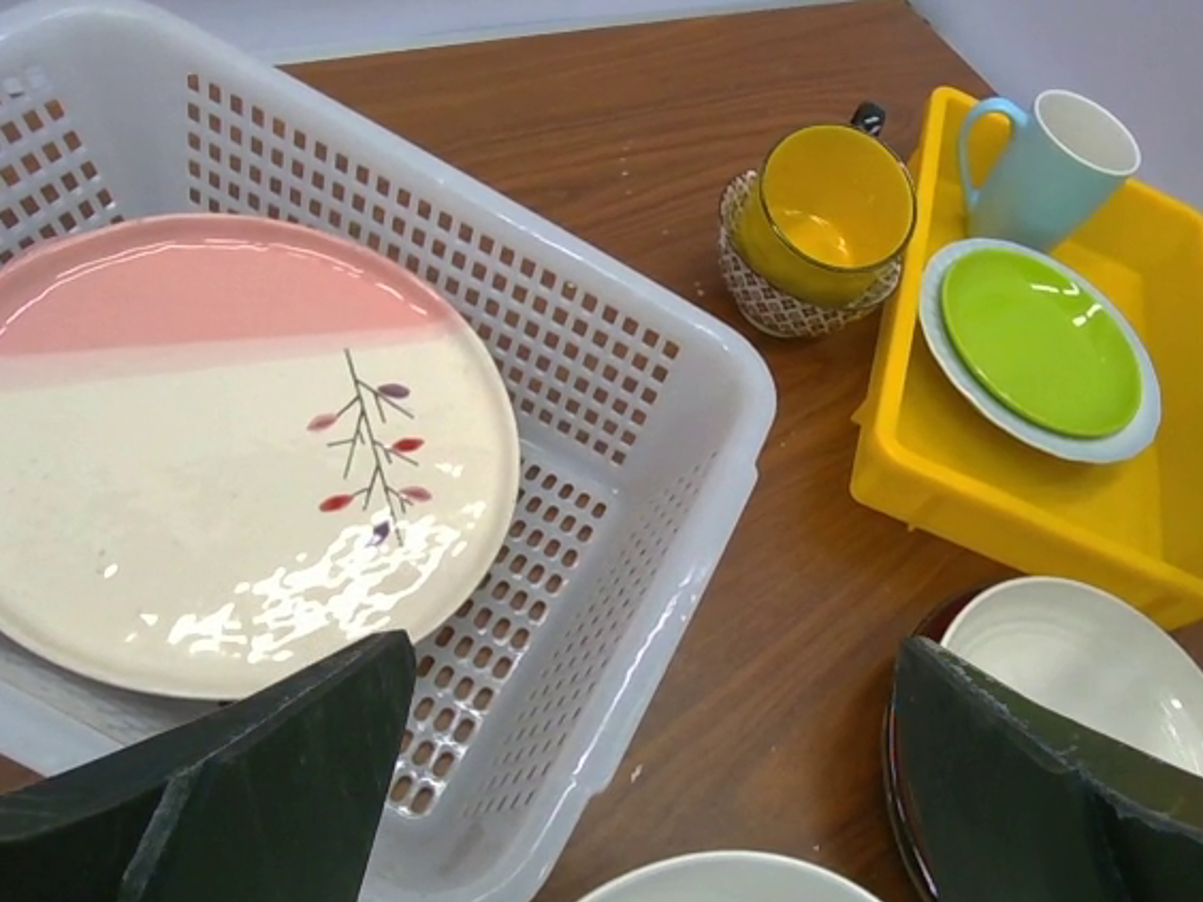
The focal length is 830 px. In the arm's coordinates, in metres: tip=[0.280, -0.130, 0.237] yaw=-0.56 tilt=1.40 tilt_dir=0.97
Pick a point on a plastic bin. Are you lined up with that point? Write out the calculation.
Plastic bin: at (135, 116)
Going straight down, the gripper lands at: (556, 805)
Offset right in the image ≈ -0.211 m
Offset up in the image ≈ 0.289 m
Image right, in the arm's axes = (cos(yaw), sin(yaw)) = (cos(-0.56), sin(-0.56)) = (0.847, -0.531)
Image up, in the arm's axes = (-sin(yaw), cos(yaw)) = (0.531, 0.847)
Move = offset right × image right + offset up × image up = -0.211 × (0.847, -0.531) + 0.289 × (0.531, 0.847) = (-0.025, 0.357) m
New position = tip + move = (0.280, -0.130) + (-0.025, 0.357) = (0.255, 0.227) m
Distance to move = √((-0.025)² + 0.357²) = 0.358 m
Lined up (within 0.02 m)? 0.358 ≥ 0.02, so no
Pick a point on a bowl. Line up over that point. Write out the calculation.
Bowl: at (1059, 640)
Going straight down, the gripper lands at: (556, 805)
Offset right in the image ≈ 0.258 m
Offset up in the image ≈ 0.113 m
Image right, in the arm's axes = (cos(yaw), sin(yaw)) = (cos(-0.56), sin(-0.56)) = (0.847, -0.531)
Image up, in the arm's axes = (-sin(yaw), cos(yaw)) = (0.531, 0.847)
Move = offset right × image right + offset up × image up = 0.258 × (0.847, -0.531) + 0.113 × (0.531, 0.847) = (0.279, -0.041) m
New position = tip + move = (0.280, -0.130) + (0.279, -0.041) = (0.559, -0.171) m
Distance to move = √(0.279² + (-0.041)²) = 0.282 m
Already lined up (within 0.02 m)? 0.282 ≥ 0.02, so no
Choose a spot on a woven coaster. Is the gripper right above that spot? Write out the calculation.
Woven coaster: at (779, 314)
Going straight down, the gripper lands at: (556, 805)
Offset right in the image ≈ 0.109 m
Offset up in the image ≈ 0.289 m
Image right, in the arm's axes = (cos(yaw), sin(yaw)) = (cos(-0.56), sin(-0.56)) = (0.847, -0.531)
Image up, in the arm's axes = (-sin(yaw), cos(yaw)) = (0.531, 0.847)
Move = offset right × image right + offset up × image up = 0.109 × (0.847, -0.531) + 0.289 × (0.531, 0.847) = (0.246, 0.187) m
New position = tip + move = (0.280, -0.130) + (0.246, 0.187) = (0.526, 0.057) m
Distance to move = √(0.246² + 0.187²) = 0.309 m
Lined up (within 0.02 m)? 0.309 ≥ 0.02, so no
